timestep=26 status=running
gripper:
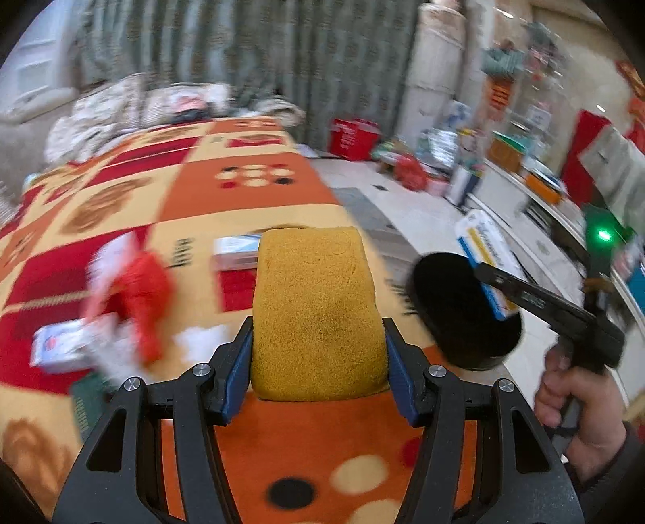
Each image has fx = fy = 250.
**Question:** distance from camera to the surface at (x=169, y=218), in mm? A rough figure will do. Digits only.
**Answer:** 326

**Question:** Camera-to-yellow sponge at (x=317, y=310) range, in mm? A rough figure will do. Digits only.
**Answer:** 111

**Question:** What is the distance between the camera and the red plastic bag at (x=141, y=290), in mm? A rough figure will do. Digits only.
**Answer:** 178

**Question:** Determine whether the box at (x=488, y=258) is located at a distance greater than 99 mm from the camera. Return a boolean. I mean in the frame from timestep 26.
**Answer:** True

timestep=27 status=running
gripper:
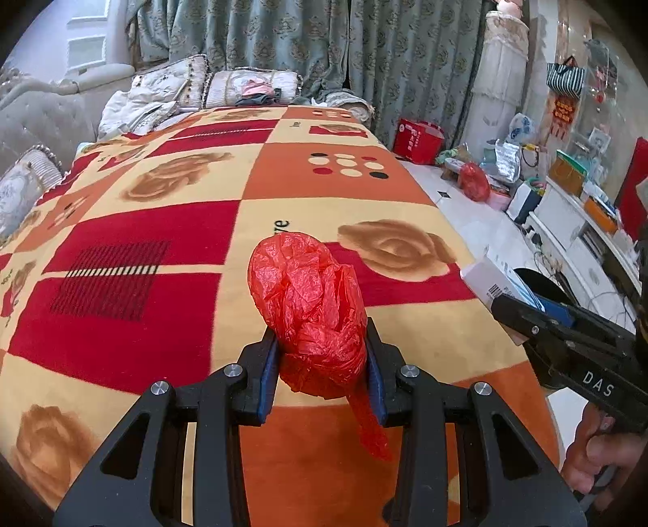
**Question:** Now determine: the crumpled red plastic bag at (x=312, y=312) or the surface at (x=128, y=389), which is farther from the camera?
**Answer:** surface at (x=128, y=389)

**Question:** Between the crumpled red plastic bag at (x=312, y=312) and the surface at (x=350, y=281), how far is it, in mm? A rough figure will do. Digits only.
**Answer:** 24

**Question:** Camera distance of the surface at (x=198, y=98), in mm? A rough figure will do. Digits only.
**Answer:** 1294

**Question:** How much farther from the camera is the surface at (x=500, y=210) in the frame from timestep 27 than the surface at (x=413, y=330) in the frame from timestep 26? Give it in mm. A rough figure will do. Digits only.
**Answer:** 1321

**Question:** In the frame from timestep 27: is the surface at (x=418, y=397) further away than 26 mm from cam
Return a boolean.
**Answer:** True

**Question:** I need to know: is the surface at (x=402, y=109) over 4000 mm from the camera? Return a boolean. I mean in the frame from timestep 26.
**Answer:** False

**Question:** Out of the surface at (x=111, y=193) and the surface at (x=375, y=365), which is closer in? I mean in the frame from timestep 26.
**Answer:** surface at (x=375, y=365)

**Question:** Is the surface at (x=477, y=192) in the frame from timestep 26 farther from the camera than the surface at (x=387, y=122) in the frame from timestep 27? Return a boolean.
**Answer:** False

